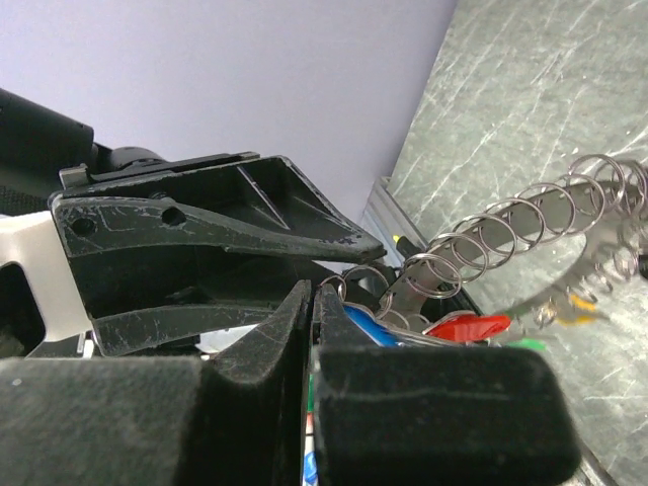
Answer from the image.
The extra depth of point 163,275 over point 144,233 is three centimetres.
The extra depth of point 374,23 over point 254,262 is forty centimetres.
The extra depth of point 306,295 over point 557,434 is ten centimetres.
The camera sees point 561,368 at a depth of thirty-nine centimetres.
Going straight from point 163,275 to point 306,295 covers eight centimetres.
